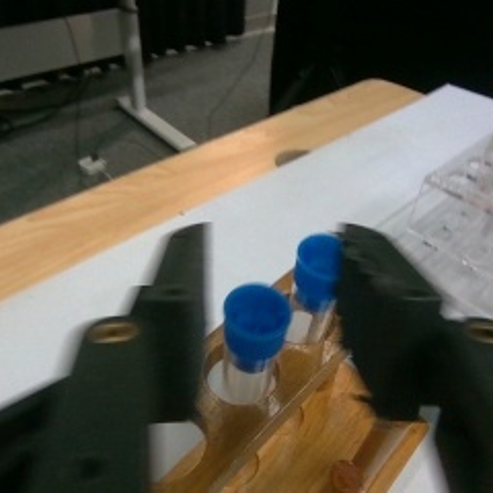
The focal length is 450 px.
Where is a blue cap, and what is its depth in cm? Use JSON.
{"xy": [257, 313], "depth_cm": 9.2}
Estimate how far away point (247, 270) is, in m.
0.288
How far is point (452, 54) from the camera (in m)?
1.054
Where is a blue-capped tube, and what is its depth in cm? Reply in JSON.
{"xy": [317, 251], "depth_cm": 10.7}
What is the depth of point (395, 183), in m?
0.370
